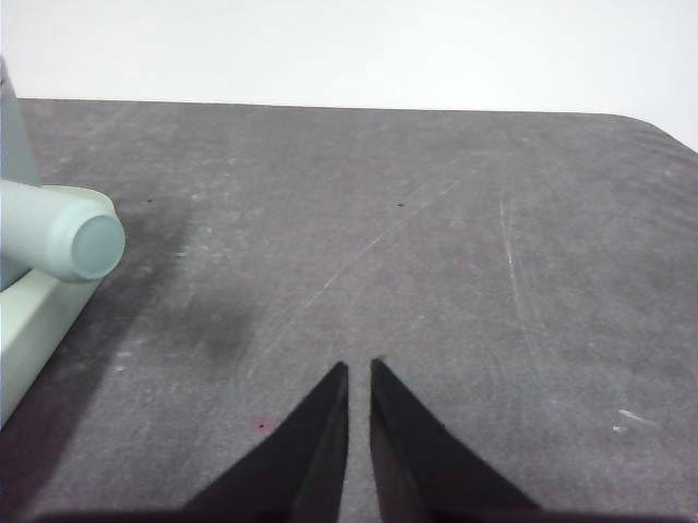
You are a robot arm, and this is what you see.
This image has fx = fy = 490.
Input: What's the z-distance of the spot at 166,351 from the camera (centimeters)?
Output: 28.9 centimeters
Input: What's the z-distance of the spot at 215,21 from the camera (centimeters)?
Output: 63.3 centimeters
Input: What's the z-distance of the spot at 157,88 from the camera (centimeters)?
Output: 67.3 centimeters
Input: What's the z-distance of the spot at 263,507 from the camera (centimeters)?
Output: 6.7 centimeters
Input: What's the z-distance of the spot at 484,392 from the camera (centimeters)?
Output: 27.4 centimeters
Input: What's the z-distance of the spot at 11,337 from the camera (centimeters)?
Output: 21.6 centimeters
